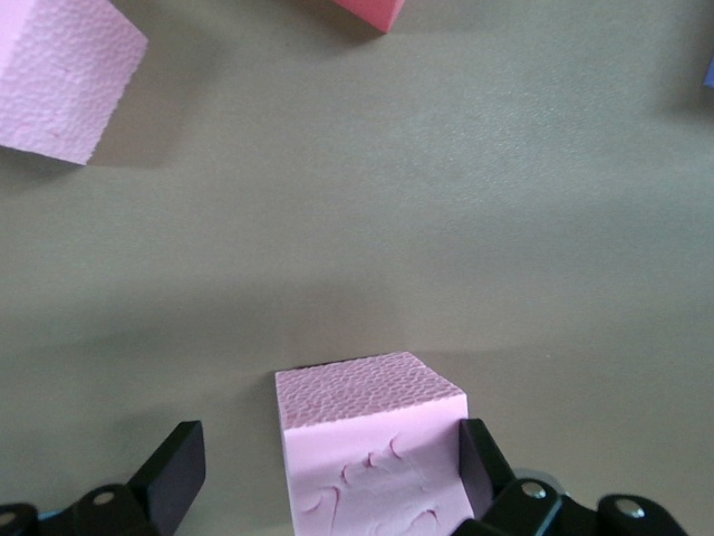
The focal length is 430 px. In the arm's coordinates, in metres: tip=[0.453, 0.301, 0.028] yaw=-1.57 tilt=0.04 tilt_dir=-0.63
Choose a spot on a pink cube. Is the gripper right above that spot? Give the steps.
Pink cube: at (374, 448)
Going straight down, the gripper lands at: (331, 427)
Gap right in the picture ≈ 0.015 m
Gap up in the picture ≈ 0.004 m
Picture right, in the arm's axes = (cos(yaw), sin(yaw)) = (cos(-1.57), sin(-1.57)) = (0.001, -1.000)
Picture up, in the arm's axes = (-sin(yaw), cos(yaw)) = (1.000, 0.001)
Move = gap right · picture right + gap up · picture up = 0.015 · (0.001, -1.000) + 0.004 · (1.000, 0.001) = (0.004, -0.015) m
Goal = tip + move = (0.453, 0.301) + (0.004, -0.015) = (0.457, 0.286) m
Length of the move = √(0.004² + (-0.015)²) = 0.016 m
Lined up (within 0.02 m)? 0.016 < 0.02, so yes
